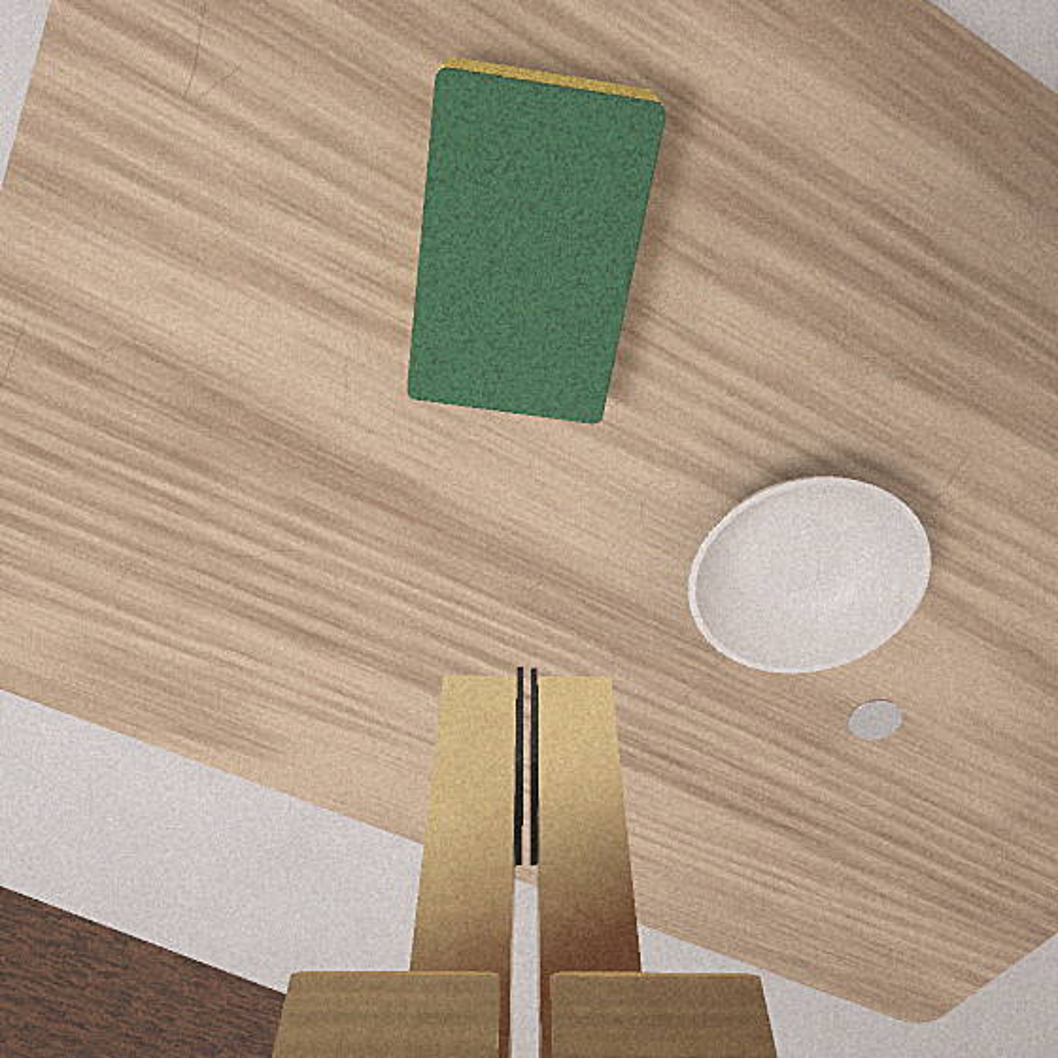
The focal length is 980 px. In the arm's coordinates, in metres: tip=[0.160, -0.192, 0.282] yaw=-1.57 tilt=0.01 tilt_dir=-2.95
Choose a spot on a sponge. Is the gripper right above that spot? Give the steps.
Sponge: pixel (529, 237)
Where the gripper would land: (528, 254)
Error right in the image ≈ 0.000 m
Error up in the image ≈ 0.005 m
Image right, in the arm's axes = (cos(yaw), sin(yaw)) = (cos(-1.57), sin(-1.57)) = (0.001, -1.000)
Image up, in the arm's axes = (-sin(yaw), cos(yaw)) = (1.000, 0.001)
Move = error right × image right + error up × image up = 0.000 × (0.001, -1.000) + 0.005 × (1.000, 0.001) = (0.005, 0.000) m
New position = tip + move = (0.160, -0.192) + (0.005, 0.000) = (0.165, -0.192) m
Length of the move = √(0.005² + 0.000²) = 0.005 m
Lined up (within 0.02 m)? 0.005 < 0.02, so yes
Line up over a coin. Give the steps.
Coin: pixel (875, 718)
Where the gripper would land: (528, 254)
Error right in the image ≈ 0.169 m
Error up in the image ≈ -0.235 m
Image right, in the arm's axes = (cos(yaw), sin(yaw)) = (cos(-1.57), sin(-1.57)) = (0.001, -1.000)
Image up, in the arm's axes = (-sin(yaw), cos(yaw)) = (1.000, 0.001)
Move = error right × image right + error up × image up = 0.169 × (0.001, -1.000) + (-0.235) × (1.000, 0.001) = (-0.235, -0.169) m
New position = tip + move = (0.160, -0.192) + (-0.235, -0.169) = (-0.075, -0.361) m
Length of the move = √((-0.235)² + (-0.169)²) = 0.289 m
Lined up already (within 0.02 m)? 0.289 ≥ 0.02, so no
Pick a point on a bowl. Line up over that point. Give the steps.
Bowl: pixel (809, 575)
Where the gripper would land: (528, 254)
Error right in the image ≈ 0.123 m
Error up in the image ≈ -0.149 m
Image right, in the arm's axes = (cos(yaw), sin(yaw)) = (cos(-1.57), sin(-1.57)) = (0.001, -1.000)
Image up, in the arm's axes = (-sin(yaw), cos(yaw)) = (1.000, 0.001)
Move = error right × image right + error up × image up = 0.123 × (0.001, -1.000) + (-0.149) × (1.000, 0.001) = (-0.149, -0.123) m
New position = tip + move = (0.160, -0.192) + (-0.149, -0.123) = (0.011, -0.315) m
Length of the move = √((-0.149)² + (-0.123)²) = 0.193 m
Lined up already (within 0.02 m)? 0.193 ≥ 0.02, so no
